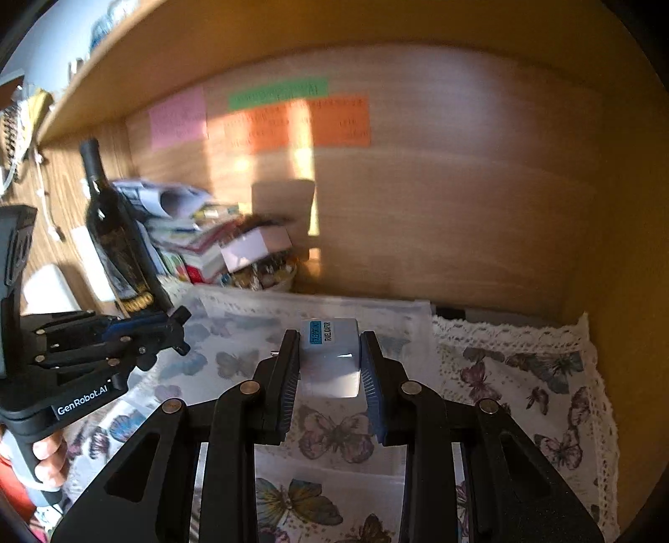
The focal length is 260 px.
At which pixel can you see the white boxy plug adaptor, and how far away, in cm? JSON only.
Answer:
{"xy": [331, 355], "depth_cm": 11.0}

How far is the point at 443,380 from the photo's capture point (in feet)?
0.76

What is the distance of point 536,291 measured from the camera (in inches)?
11.27

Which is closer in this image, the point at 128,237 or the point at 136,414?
the point at 136,414

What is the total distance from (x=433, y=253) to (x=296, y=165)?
21.3 centimetres

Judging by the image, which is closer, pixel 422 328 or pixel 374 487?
pixel 374 487

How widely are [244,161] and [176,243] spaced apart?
0.487ft

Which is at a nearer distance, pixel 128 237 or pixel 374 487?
pixel 374 487

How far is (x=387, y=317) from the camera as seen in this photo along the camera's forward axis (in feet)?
0.80

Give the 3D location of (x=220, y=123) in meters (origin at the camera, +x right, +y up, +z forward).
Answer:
(-0.154, 0.220, 0.298)

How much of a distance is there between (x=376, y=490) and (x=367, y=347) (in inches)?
5.85

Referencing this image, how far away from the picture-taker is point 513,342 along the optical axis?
247mm

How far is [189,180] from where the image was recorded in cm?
36.9

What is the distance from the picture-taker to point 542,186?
0.709 feet

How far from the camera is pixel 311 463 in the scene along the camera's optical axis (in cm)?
17.4

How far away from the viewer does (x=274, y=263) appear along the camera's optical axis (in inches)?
13.49

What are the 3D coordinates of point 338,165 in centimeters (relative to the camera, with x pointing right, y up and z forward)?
(1.1, 13.7, 29.5)

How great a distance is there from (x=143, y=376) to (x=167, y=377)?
39mm
